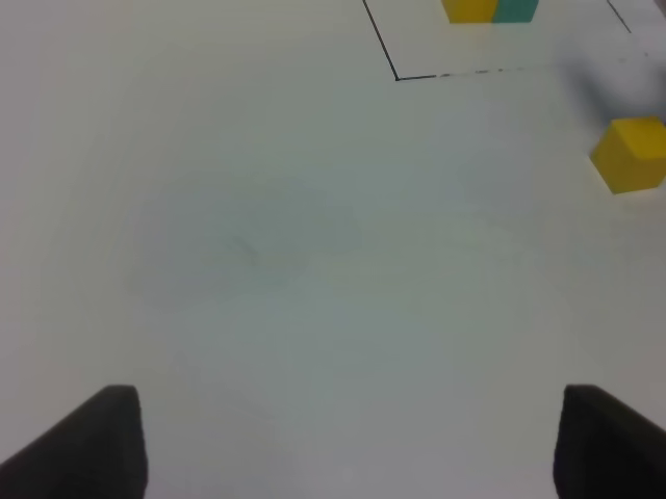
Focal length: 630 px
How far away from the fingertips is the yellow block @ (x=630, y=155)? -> Approximately 385 mm.
